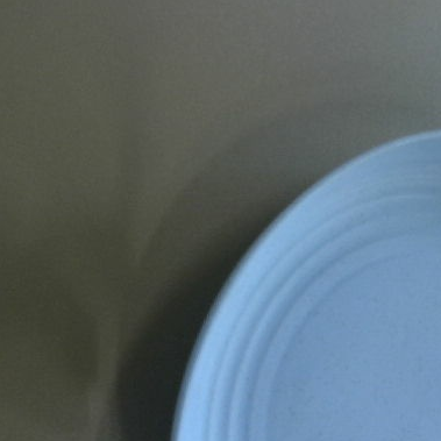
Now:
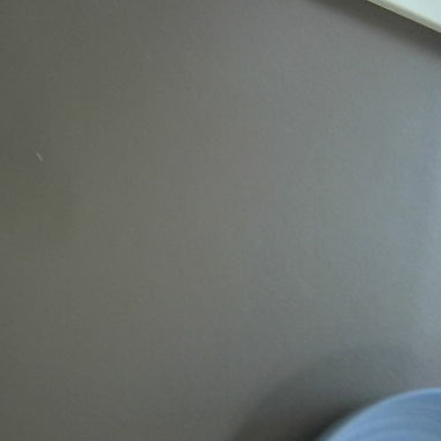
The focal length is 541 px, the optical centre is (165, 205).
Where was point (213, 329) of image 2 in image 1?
[131, 28]
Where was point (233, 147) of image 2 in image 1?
out of view
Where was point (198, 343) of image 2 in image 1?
[107, 43]
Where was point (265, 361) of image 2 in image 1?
[210, 87]
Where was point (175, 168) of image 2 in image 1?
out of view
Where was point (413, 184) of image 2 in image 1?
out of view
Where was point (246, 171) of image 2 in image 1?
out of view
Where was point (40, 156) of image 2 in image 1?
out of view
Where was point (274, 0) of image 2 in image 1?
out of view
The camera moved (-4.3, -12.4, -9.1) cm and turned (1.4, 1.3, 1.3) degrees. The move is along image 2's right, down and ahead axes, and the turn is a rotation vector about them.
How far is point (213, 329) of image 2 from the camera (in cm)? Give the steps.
Match in image 1: (131, 28)
Lens distortion: small
With the camera's turn undone = (131, 28) rotated by (-1.4, -1.3, -1.3) degrees = (115, 43)
Shift in y = 43 - 329 = -286 px
Pixels from centre = 43 - 205 = -162 px
Depth = (focal length * move down - pixels from centre * move ahead) / shift = (541 * (-12.4) - (-162) * (-9.1)) / (-286) = (-6708.4 - 1474.2) / (-286) = -8182.6 / (-286) = 28.6 cm
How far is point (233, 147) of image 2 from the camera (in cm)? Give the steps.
Match in image 1: out of view, so can't triangulate
Depth ~ 29.7 cm
